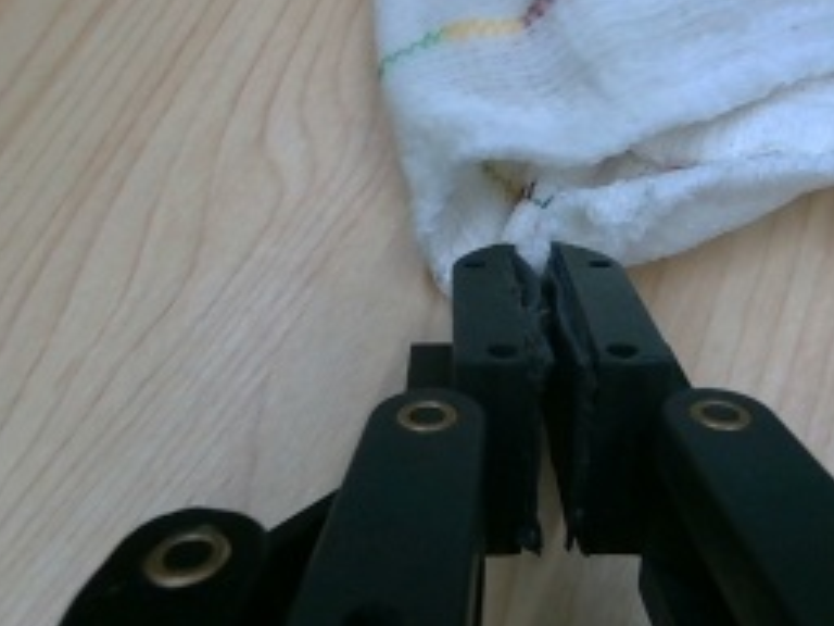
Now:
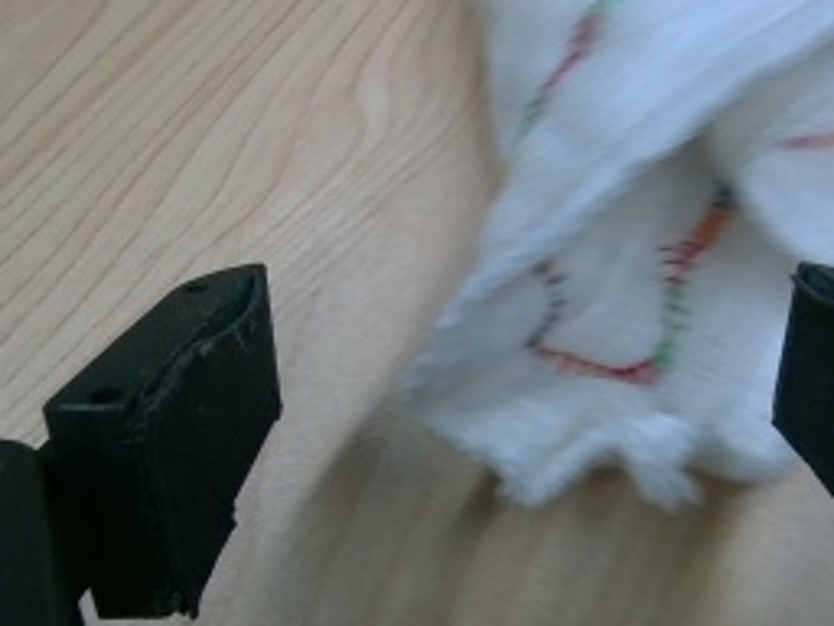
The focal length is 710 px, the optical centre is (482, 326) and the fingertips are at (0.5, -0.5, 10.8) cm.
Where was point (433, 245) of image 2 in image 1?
[388, 303]
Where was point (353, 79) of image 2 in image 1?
[260, 128]
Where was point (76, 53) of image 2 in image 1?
out of view
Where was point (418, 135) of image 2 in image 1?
[345, 180]
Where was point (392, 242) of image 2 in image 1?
[340, 310]
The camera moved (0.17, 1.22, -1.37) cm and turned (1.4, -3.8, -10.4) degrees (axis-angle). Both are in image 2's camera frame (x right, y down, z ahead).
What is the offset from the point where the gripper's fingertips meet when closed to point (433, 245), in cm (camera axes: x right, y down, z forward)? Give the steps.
In image 1: (388, 303)
Lens distortion: small
Without the rotation = (388, 303) rotated by (-1.4, 3.8, 10.4) degrees = (439, 308)
Shift in y = 308 - 245 = 63 px
Pixels from centre = 308 - 326 = -18 px
Depth = (focal length × move down - pixels from centre × move ahead) / shift = (710 × 1.22 - (-18) × (-1.37)) / 63 = (866.2 - 24.66) / 63 = 841.54 / 63 = 13.4 cm
Right of the camera = (x - centre x) × depth / focal length = (433 - 482) × 13.4 / 710 = -0.9 cm
Down from the camera = (y - centre y) × depth / focal length = (245 - 326) × 13.4 / 710 = -1.5 cm
From the fingertips = (right, down, depth) - fingertips = (-0.9, -1.5, 13.4) - (0.5, -0.5, 10.8) = (-1.4, -1.0, 2.6) cm
Would closing now pinch that exact spot? no
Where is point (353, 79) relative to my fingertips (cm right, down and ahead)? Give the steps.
In image 1: (260, 128)
Lens distortion: small
Without the rotation = (260, 128) rotated by (-1.4, 3.8, 10.4) degrees = (348, 118)
Shift in y = 118 - 79 = 39 px
Pixels from centre = 118 - 326 = -208 px
Depth = (focal length × move down - pixels from centre × move ahead) / shift = (710 × 1.22 - (-208) × (-1.37)) / 39 = (866.2 - 284.96) / 39 = 581.24 / 39 = 14.9 cm
Right of the camera = (x - centre x) × depth / focal length = (353 - 482) × 14.9 / 710 = -2.7 cm
Down from the camera = (y - centre y) × depth / focal length = (79 - 326) × 14.9 / 710 = -5.2 cm
From the fingertips = (right, down, depth) - fingertips = (-2.7, -5.2, 14.9) - (0.5, -0.5, 10.8) = (-3.2, -4.7, 4.1) cm
Would closing now pinch that exact spot? no
